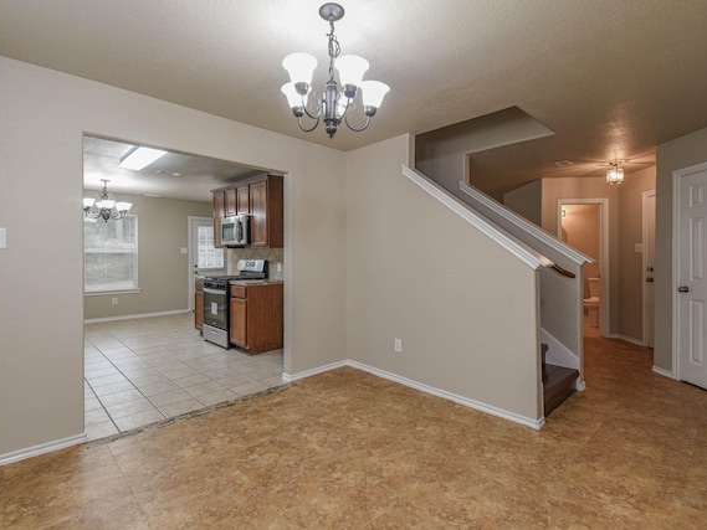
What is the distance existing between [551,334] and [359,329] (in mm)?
1900

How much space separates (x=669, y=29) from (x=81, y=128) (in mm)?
3422

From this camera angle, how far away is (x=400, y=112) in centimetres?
297

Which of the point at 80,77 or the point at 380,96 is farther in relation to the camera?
the point at 80,77

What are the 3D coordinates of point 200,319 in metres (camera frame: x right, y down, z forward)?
(-2.42, 0.87, 5.76)

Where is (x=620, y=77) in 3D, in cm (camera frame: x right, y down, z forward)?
(172, -121, 240)

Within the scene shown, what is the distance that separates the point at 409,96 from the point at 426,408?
2.42 m

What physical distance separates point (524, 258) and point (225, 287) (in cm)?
364

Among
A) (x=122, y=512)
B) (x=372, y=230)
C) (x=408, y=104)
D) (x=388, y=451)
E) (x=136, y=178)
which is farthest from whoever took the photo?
(x=136, y=178)

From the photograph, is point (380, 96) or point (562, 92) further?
point (562, 92)

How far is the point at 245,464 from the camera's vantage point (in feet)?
7.11

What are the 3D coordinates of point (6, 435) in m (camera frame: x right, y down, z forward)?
(-2.06, 1.01, 2.15)

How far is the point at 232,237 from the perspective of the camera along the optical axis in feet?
17.4

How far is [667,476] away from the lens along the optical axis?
2.10 m

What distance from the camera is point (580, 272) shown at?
3399mm

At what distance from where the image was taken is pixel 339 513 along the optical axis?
1778 mm

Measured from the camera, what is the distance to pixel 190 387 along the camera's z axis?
340cm

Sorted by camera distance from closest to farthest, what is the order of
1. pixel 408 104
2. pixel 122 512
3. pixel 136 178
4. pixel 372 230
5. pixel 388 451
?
pixel 122 512 → pixel 388 451 → pixel 408 104 → pixel 372 230 → pixel 136 178

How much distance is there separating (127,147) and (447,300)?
3791 millimetres

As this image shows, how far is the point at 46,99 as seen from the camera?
2.25m

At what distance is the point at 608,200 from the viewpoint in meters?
5.49

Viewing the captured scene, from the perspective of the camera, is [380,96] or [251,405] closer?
[380,96]

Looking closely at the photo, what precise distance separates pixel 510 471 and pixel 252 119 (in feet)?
10.3
